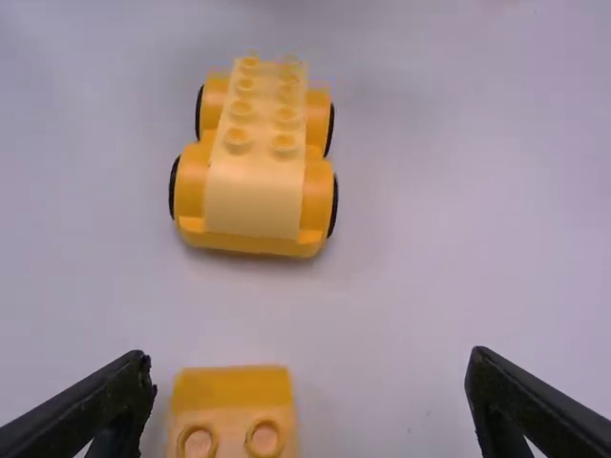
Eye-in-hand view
- Give the sideways, vertical and forward/back distances from the fingertips to the wheeled yellow car at 253,182. I need it in cm.
- Left 1.8 cm, then up 3.4 cm, then forward 4.8 cm.
